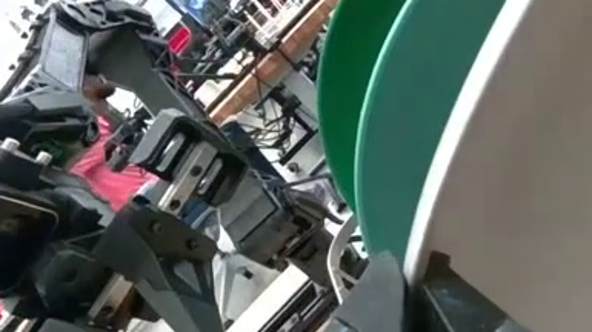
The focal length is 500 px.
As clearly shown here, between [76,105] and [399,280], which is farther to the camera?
[76,105]

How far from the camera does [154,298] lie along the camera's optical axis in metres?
0.222

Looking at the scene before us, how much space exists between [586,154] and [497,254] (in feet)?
0.106

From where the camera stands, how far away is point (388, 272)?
0.090 metres

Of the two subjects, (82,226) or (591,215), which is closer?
(591,215)

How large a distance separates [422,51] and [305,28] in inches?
97.84

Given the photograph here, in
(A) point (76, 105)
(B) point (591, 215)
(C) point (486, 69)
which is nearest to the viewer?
(C) point (486, 69)

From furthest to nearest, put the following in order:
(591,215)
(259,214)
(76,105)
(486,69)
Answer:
(259,214), (76,105), (591,215), (486,69)

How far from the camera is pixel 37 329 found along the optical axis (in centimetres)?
23.6

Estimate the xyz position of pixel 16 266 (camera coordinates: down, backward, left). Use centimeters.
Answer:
(4.6, -24.2, 12.6)

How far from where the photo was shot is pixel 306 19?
257.9 cm

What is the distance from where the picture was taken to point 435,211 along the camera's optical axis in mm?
92

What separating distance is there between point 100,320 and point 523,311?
0.662 ft

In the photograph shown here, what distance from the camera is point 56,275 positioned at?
0.796ft

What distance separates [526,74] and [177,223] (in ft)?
0.645

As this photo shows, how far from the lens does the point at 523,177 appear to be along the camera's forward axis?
0.361 ft

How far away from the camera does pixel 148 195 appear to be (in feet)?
0.856

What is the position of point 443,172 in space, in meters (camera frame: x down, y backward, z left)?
(0.001, -0.089, -0.027)

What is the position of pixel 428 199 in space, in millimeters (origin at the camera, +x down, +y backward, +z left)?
(6, -91, -25)

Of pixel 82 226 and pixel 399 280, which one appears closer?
pixel 399 280

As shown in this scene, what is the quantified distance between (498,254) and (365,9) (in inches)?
9.24

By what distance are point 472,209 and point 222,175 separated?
0.194 m

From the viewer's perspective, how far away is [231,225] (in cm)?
53.0
